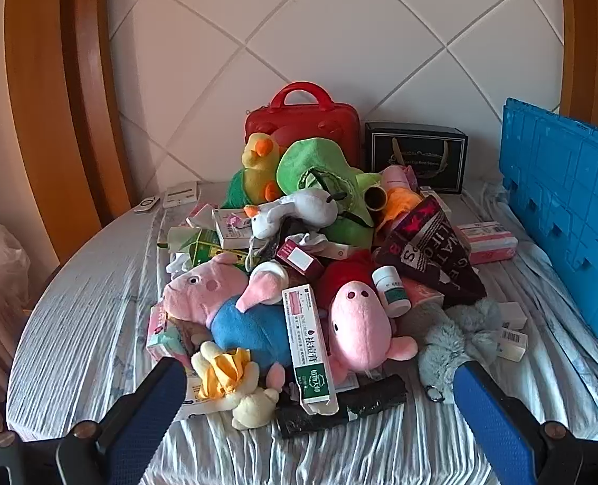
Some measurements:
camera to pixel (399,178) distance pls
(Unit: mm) About 587 millimeters
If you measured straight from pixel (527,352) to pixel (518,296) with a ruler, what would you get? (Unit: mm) About 126 millimeters
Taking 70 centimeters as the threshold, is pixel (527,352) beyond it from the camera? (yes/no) No
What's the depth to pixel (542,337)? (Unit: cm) About 39 centimeters
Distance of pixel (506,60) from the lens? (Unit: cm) About 74 centimeters
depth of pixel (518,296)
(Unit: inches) About 18 inches
